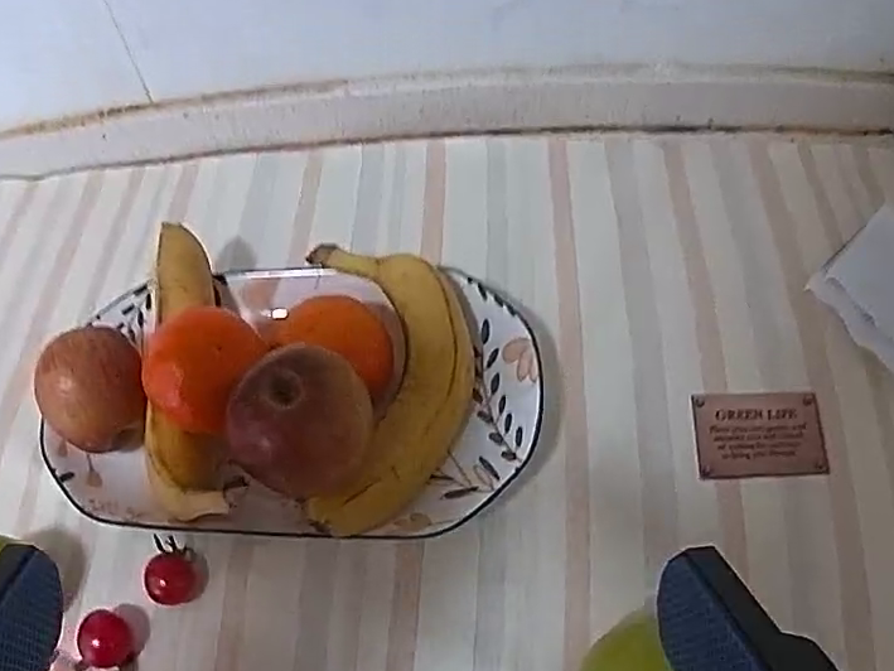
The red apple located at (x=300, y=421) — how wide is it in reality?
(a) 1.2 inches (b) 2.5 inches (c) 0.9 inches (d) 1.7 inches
b

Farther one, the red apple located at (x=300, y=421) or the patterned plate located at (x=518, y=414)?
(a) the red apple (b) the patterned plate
b

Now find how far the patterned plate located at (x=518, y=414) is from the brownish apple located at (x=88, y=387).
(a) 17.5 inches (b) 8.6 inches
b

